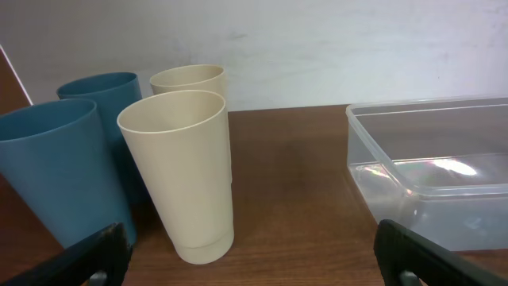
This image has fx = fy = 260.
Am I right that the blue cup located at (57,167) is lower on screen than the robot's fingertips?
no
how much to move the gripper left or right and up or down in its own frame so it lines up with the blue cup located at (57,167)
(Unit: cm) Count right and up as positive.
(-16.2, -3.8)
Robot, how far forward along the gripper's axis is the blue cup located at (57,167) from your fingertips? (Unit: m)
0.109
